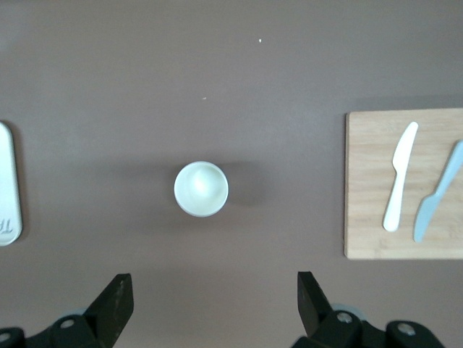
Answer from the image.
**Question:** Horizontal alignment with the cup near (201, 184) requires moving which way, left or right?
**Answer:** left

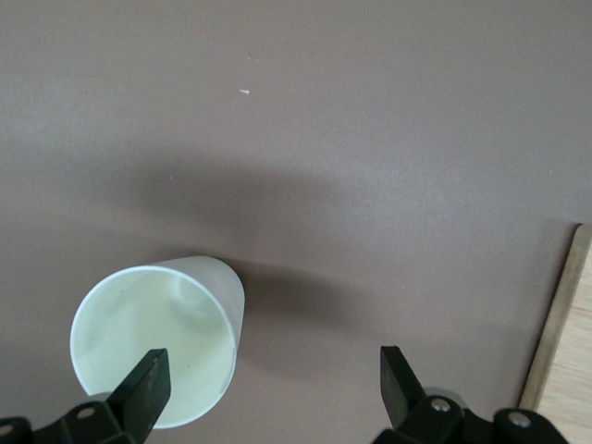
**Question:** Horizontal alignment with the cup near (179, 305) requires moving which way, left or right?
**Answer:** left

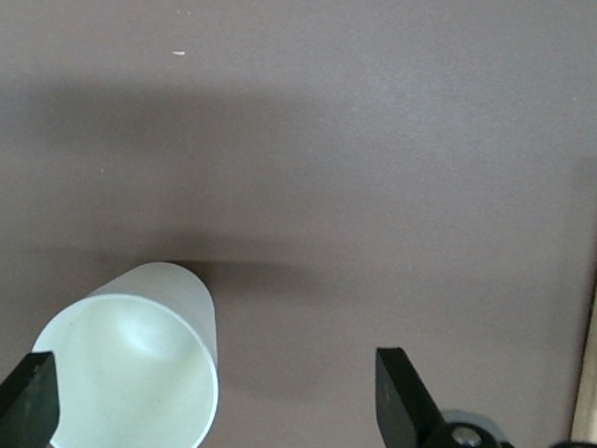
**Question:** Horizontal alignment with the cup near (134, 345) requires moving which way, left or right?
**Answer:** left

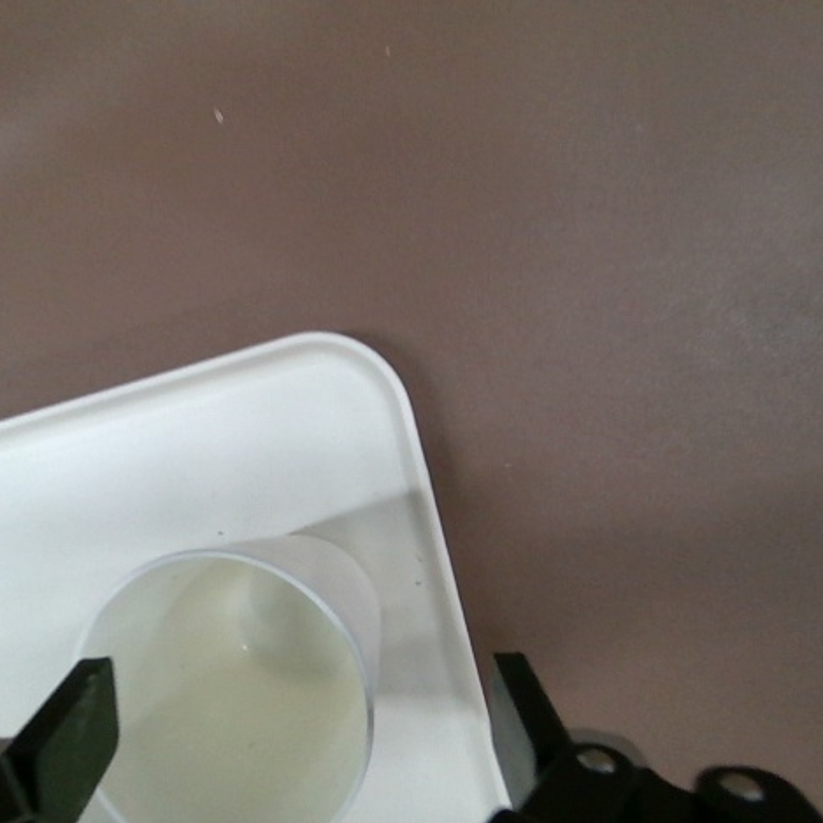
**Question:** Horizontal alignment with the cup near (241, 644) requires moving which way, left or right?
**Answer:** left

